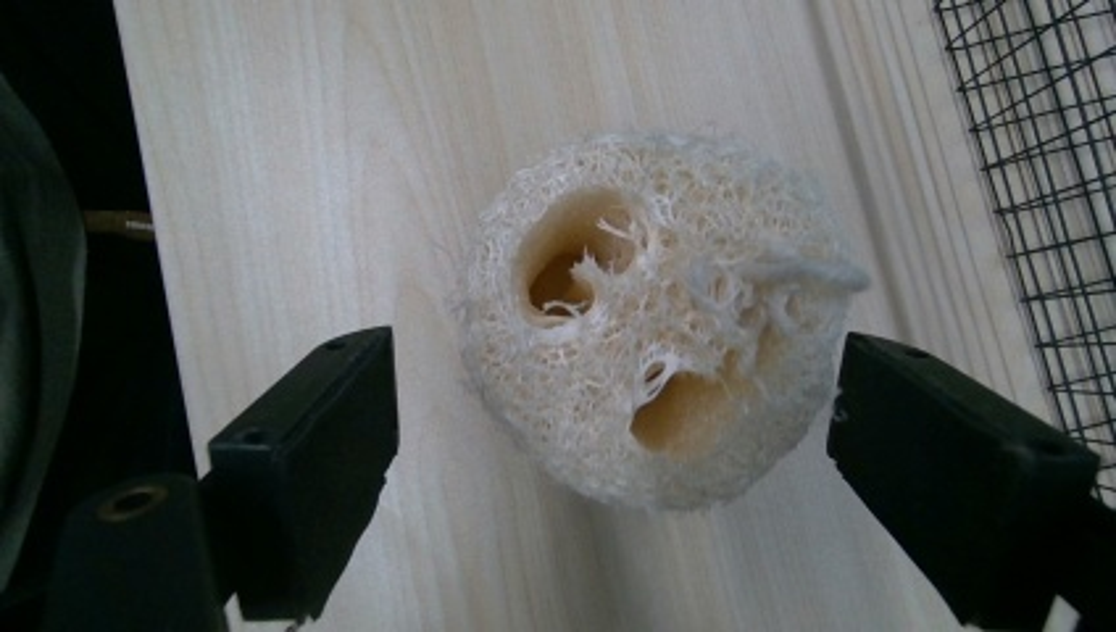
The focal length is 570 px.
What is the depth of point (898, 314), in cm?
16.8
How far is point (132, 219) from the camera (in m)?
0.282
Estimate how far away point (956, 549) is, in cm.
7.1
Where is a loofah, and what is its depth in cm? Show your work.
Pixel: (664, 280)
Opposite edges: (470, 264), (833, 370)
Apparent size = √((833 − 470)² + (370 − 264)²) = 378 px
Actual size ≈ 6.0 cm
Depth = focal length × actual size ÷ apparent size = 570 × 6.0 ÷ 378 = 9.0 cm
